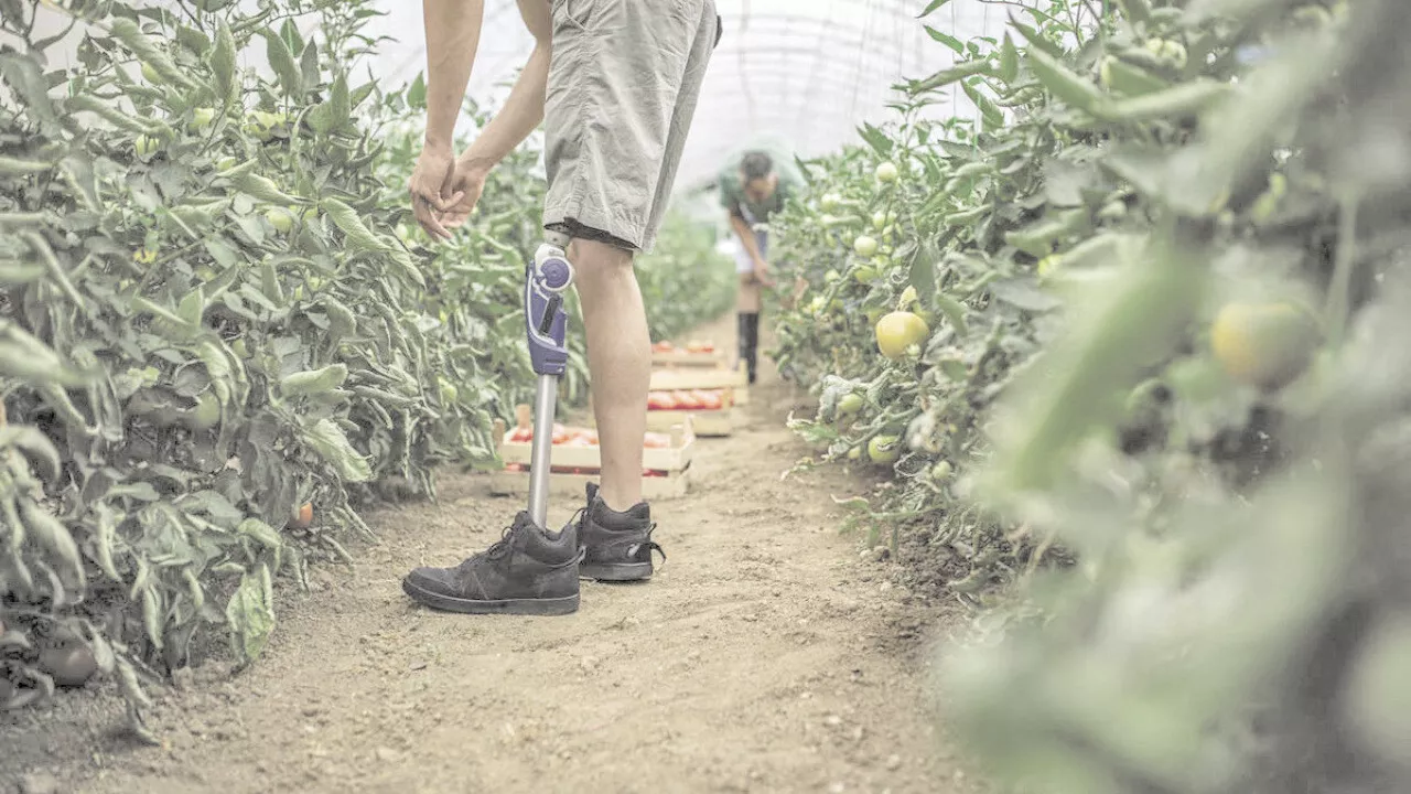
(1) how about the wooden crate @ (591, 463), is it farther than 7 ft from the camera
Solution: Yes.
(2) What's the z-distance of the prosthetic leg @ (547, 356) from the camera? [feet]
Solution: 8.9 ft.
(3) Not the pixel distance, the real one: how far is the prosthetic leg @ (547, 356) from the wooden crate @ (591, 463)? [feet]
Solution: 3.3 ft.
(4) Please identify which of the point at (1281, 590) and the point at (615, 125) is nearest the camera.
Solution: The point at (1281, 590).
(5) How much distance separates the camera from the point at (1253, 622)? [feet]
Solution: 4.7 ft.
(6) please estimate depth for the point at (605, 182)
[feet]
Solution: 8.8 ft.
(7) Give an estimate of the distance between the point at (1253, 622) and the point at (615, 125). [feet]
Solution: 5.1 ft.
